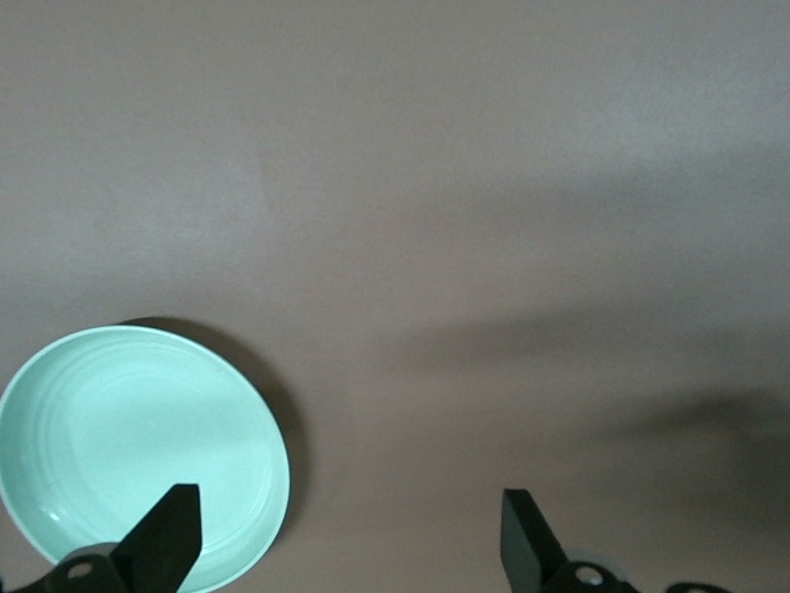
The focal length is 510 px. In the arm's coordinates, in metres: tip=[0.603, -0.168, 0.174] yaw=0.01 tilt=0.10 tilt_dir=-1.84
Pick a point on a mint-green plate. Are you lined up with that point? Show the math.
Mint-green plate: at (119, 413)
Going straight down, the gripper lands at: (375, 368)
Error right in the image ≈ -0.177 m
Error up in the image ≈ -0.031 m
Image right, in the arm's axes = (cos(yaw), sin(yaw)) = (cos(0.01), sin(0.01)) = (1.000, 0.010)
Image up, in the arm's axes = (-sin(yaw), cos(yaw)) = (-0.010, 1.000)
Move = error right × image right + error up × image up = -0.177 × (1.000, 0.010) + (-0.031) × (-0.010, 1.000) = (-0.177, -0.033) m
Goal = tip + move = (0.603, -0.168) + (-0.177, -0.033) = (0.426, -0.201) m
Distance to move = √((-0.177)² + (-0.033)²) = 0.180 m
Lined up (within 0.02 m)? 0.180 ≥ 0.02, so no
